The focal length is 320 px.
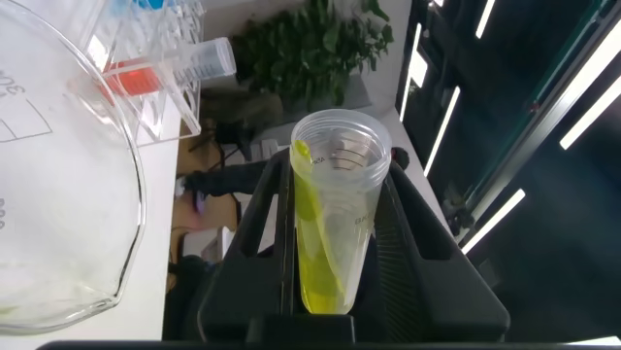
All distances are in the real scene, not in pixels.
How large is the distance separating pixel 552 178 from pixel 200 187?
3.549 m

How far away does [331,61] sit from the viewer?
2818mm

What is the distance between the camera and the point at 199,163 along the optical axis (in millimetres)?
2648

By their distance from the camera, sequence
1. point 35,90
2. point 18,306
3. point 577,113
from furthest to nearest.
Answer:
point 577,113, point 35,90, point 18,306

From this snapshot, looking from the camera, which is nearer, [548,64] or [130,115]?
[130,115]

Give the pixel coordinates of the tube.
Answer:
[334, 219]

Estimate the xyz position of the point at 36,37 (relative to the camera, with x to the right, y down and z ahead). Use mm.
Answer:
(-186, -96, 213)

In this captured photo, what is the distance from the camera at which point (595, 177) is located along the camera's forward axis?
2937mm

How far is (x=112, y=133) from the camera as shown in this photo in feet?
0.898

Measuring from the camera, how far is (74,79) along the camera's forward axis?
0.793 feet

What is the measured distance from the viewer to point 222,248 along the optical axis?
1900 mm

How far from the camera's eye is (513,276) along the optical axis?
13.705 feet

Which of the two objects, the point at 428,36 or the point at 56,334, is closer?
the point at 56,334

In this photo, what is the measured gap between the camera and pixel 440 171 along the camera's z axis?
16.597 ft

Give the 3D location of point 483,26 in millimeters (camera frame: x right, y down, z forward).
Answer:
(2050, -1769, 3641)

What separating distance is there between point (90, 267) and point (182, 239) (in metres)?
1.925

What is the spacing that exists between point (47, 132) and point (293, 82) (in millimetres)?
2817

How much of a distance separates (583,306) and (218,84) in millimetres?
4511
